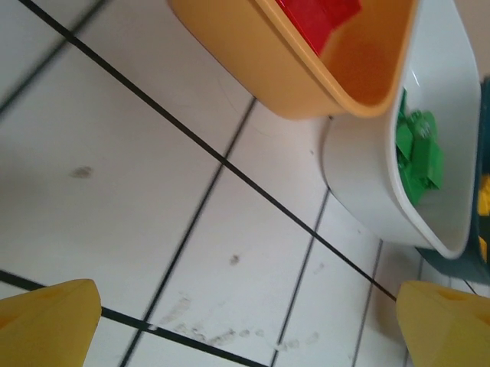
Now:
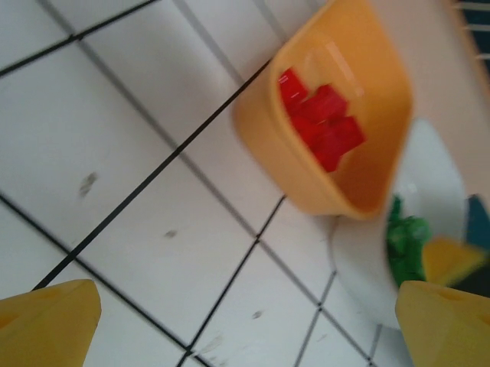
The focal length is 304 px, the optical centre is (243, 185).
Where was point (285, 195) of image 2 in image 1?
[256, 97]
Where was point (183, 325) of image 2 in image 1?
[128, 295]
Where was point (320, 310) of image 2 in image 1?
[315, 236]
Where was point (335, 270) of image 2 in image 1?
[329, 186]
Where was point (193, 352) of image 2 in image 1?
[150, 325]
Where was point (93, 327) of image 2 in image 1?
on the gripper
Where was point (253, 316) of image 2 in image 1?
[230, 262]
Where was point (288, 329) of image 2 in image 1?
[277, 267]
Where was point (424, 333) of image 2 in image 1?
on the gripper
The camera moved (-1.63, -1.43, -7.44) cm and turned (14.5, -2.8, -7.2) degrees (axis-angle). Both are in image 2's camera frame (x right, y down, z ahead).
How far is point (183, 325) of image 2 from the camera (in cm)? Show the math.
Match in image 1: (128, 295)
Lens distortion: small
With the camera's turn undone = (128, 295) rotated by (-14.5, 2.8, 7.2) degrees = (112, 372)
Parallax in x = 112 - 183 = -71 px
Pixels from centre = 112 - 243 = -131 px
Depth = (focal length * move right - pixels from centre * move ahead) / parallax = (304 * (-1.63) - (-131) * (-7.44)) / (-71) = (-495.52 - 974.64) / (-71) = -1470.16 / (-71) = 20.7 cm
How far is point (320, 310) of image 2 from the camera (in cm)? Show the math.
Match in image 1: (315, 236)
Lens distortion: small
With the camera's turn undone = (315, 236) rotated by (-14.5, 2.8, 7.2) degrees = (325, 332)
Parallax in y = 332 - 310 = 22 px
Pixels from centre = 332 - 185 = 147 px
Depth = (focal length * move down - pixels from centre * move ahead) / parallax = (304 * (-1.43) - 147 * (-7.44)) / 22 = (-434.72 - (-1093.68)) / 22 = 658.96 / 22 = 30.0 cm
